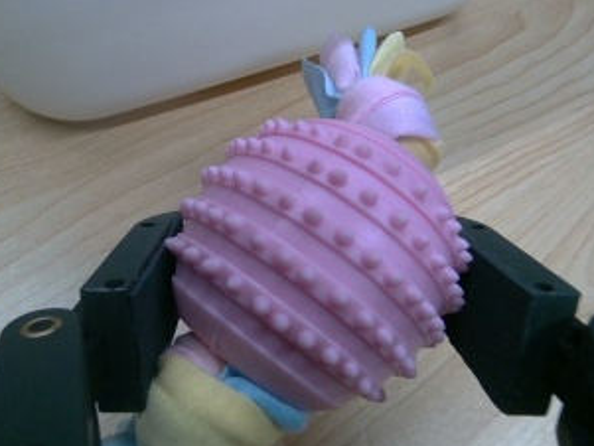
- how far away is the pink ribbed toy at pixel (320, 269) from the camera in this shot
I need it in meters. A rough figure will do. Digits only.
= 0.07
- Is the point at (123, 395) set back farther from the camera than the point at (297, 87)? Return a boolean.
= false
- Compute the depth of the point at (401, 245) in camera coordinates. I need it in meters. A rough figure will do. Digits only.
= 0.07
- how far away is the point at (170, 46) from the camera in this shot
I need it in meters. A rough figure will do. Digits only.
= 0.14
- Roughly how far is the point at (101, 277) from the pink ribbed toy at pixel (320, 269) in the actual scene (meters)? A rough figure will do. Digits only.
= 0.04
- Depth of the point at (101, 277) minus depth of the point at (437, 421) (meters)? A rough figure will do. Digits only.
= -0.06
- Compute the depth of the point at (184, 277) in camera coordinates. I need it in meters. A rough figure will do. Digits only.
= 0.08
